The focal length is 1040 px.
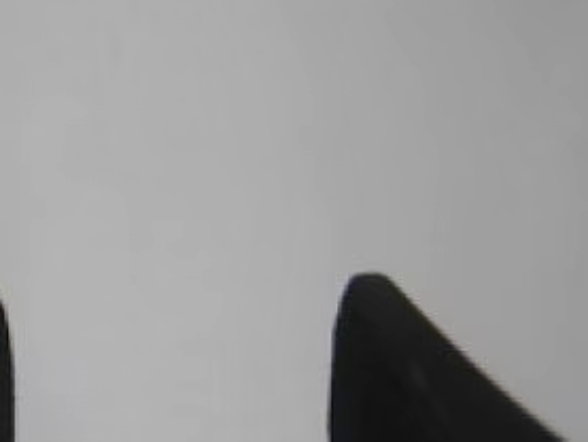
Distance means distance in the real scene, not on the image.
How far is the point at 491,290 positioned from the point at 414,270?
0.03 meters

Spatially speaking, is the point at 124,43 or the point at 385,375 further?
the point at 124,43

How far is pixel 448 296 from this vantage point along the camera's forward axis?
37.4 centimetres

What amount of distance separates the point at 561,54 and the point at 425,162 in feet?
0.28

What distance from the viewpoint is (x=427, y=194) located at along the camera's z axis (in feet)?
1.30

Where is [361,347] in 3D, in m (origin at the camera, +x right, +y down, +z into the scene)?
(0.007, 0.013, 0.107)

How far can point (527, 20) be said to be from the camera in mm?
451

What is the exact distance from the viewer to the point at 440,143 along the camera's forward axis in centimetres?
41.1

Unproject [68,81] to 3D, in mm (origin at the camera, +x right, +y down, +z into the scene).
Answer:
(-90, -56, 409)

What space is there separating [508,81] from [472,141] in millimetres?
36

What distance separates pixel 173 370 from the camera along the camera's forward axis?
1.141 ft

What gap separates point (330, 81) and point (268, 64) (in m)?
0.03

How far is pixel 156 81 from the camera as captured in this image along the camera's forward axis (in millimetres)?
413

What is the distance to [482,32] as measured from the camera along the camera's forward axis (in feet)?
1.46

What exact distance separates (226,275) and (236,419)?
5.3 centimetres

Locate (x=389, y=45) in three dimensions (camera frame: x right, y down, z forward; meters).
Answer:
(0.040, -0.073, 0.436)

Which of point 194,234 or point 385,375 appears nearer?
point 385,375

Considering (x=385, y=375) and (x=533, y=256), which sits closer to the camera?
(x=385, y=375)

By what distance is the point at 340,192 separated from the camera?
0.39 m

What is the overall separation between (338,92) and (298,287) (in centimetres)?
9.2

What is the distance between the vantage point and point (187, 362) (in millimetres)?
350
